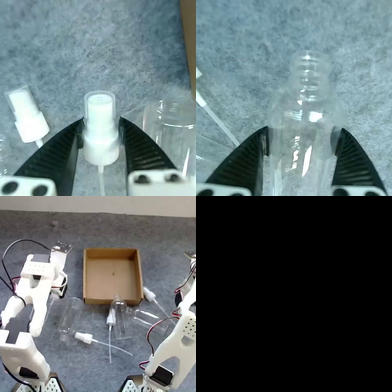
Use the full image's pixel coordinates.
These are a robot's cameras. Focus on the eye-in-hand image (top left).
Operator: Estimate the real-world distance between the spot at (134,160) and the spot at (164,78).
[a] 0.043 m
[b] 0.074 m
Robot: b
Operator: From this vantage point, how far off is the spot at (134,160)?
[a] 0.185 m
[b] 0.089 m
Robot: b
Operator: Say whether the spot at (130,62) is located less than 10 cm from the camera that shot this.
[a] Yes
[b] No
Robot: b
